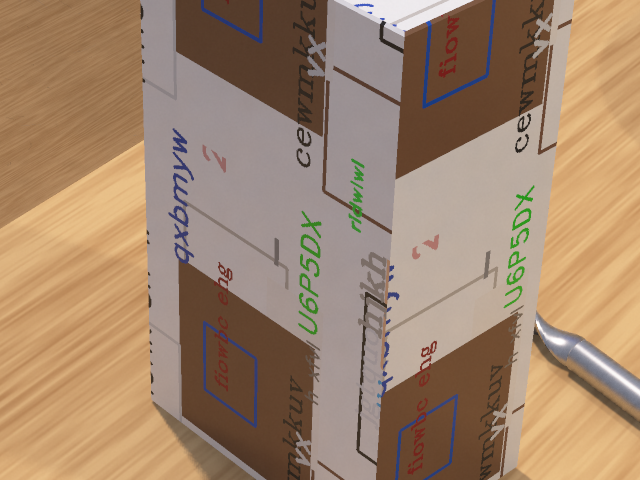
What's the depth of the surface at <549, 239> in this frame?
662 millimetres

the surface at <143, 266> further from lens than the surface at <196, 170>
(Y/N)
Y

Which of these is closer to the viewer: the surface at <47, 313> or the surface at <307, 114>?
The surface at <307, 114>

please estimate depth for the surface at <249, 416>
544 millimetres

